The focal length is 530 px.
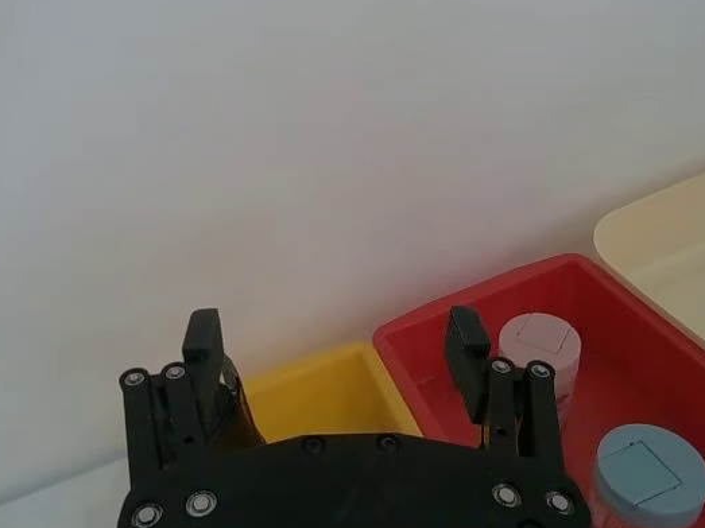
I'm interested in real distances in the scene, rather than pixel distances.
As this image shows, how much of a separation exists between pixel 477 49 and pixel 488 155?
79 mm

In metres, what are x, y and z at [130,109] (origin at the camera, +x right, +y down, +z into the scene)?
(-0.125, -0.087, 0.293)

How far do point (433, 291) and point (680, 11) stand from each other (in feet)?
0.900

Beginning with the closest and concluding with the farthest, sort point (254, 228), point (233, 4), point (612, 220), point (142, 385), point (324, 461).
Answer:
point (324, 461)
point (142, 385)
point (233, 4)
point (254, 228)
point (612, 220)

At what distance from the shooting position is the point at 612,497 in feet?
0.889

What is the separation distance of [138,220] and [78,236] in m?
0.037

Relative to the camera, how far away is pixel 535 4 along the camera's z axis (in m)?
0.352

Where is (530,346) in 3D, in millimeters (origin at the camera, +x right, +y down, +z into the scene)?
(114, 53, 344)

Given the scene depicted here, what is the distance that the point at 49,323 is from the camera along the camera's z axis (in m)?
0.345

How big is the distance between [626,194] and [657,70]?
0.343 feet

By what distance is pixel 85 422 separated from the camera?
0.403m

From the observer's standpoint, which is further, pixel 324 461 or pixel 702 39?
pixel 702 39

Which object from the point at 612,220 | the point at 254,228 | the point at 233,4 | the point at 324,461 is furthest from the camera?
the point at 612,220

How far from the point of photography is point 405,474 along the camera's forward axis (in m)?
0.105

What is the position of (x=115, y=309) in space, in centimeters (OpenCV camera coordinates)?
(-16.3, 3.1, 35.7)

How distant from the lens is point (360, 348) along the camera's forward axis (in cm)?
38.8

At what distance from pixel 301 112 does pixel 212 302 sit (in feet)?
0.489

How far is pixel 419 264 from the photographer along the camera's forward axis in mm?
432

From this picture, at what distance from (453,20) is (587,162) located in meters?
0.178

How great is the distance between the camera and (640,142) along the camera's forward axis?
1.472ft

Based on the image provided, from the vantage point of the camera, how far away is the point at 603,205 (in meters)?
0.472

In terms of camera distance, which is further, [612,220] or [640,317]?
[612,220]
